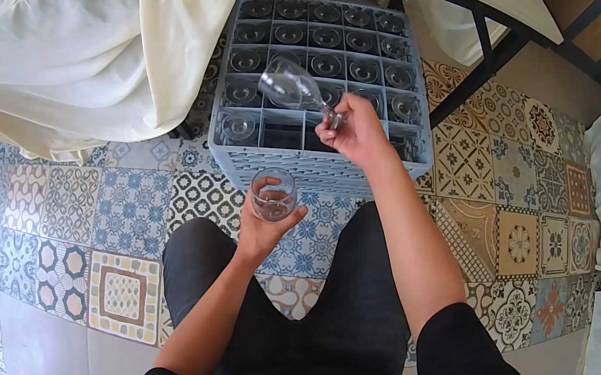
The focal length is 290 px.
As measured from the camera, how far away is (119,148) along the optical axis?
0.937 m

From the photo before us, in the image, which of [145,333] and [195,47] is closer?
[195,47]

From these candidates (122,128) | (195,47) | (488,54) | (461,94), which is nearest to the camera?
(195,47)

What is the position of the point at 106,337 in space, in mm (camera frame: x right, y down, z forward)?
(-672, 522, 765)

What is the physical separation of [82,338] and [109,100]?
85.7cm

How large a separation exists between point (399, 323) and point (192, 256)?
1.326ft

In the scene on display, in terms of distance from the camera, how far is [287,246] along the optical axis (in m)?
0.892

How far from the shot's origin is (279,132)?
77.0 cm

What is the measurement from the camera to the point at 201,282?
48.2 cm

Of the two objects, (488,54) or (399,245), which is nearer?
(399,245)

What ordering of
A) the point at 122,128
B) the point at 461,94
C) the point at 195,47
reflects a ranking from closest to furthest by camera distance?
1. the point at 195,47
2. the point at 461,94
3. the point at 122,128

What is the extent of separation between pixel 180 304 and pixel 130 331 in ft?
1.755

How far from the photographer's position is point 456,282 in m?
0.358

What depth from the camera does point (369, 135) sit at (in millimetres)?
441

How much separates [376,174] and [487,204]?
83.2 centimetres

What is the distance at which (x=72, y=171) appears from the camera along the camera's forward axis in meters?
0.892

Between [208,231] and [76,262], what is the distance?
72.0 centimetres

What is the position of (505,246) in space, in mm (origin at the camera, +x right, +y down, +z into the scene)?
(826, 217, 950)

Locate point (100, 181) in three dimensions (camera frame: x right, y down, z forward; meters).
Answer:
(-0.723, -0.032, 0.890)

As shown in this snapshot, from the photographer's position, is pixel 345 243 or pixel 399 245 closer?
pixel 399 245

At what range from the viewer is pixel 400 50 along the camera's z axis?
711 mm

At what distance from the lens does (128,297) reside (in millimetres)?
811

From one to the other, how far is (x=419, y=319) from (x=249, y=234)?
0.311 m
